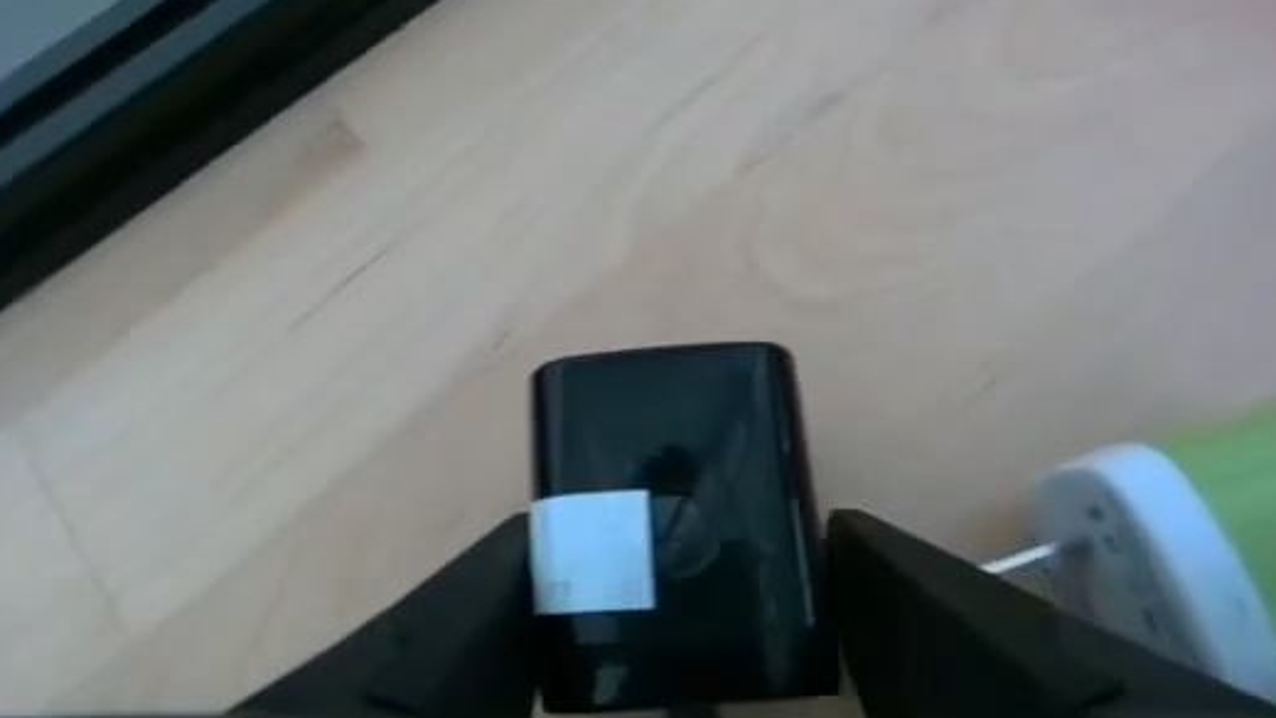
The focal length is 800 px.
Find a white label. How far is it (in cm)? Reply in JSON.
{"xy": [593, 576], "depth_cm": 8.8}
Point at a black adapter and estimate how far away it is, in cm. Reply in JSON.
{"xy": [677, 527], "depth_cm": 8.9}
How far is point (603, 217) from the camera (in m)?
0.135
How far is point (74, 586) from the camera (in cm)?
13.1
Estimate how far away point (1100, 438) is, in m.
0.114
